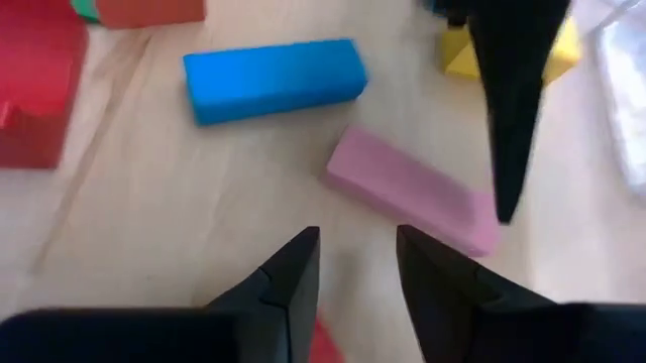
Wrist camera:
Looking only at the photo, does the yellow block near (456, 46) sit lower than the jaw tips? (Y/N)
N
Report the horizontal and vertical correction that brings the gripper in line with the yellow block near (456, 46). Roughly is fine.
right: 57 mm and up: 62 mm
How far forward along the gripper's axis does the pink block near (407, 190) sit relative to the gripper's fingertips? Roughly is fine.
30 mm
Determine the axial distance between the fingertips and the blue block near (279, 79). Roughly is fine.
44 mm
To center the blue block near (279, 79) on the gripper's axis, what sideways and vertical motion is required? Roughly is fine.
left: 30 mm and up: 48 mm
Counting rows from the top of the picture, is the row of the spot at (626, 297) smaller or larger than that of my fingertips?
larger
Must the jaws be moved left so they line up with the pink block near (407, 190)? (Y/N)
N
